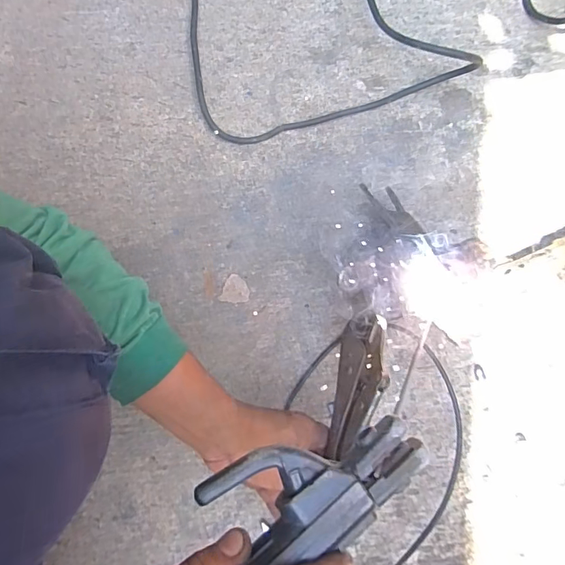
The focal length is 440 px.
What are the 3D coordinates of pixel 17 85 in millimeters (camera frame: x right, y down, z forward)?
(-353, -260, 508)

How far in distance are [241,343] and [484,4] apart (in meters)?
0.566

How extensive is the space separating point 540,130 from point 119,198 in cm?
55.8

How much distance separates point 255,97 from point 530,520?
0.585 meters

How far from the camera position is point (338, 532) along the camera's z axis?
0.254 meters

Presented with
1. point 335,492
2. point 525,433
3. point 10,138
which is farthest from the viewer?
point 525,433

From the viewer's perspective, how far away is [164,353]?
0.376 meters

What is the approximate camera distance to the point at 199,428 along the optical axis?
1.294ft

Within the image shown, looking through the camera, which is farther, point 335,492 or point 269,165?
point 269,165

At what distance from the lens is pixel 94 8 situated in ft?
1.677

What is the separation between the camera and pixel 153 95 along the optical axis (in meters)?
0.523

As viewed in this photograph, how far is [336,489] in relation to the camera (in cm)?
25.7

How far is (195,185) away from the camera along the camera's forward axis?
1.741 feet

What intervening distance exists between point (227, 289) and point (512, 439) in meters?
0.366

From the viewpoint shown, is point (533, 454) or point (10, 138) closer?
point (10, 138)

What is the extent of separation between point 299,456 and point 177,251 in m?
0.327

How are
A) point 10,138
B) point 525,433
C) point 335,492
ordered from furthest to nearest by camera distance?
point 525,433 → point 10,138 → point 335,492

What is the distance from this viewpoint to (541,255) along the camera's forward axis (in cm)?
51.2

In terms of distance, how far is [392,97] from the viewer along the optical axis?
55.8cm

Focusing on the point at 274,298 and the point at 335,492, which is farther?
the point at 274,298

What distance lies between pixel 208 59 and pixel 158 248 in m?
0.260

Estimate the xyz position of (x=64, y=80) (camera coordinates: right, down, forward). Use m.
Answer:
(-0.291, -0.268, 0.513)

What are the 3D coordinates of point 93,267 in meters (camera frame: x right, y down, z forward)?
(-0.157, -0.014, 0.352)
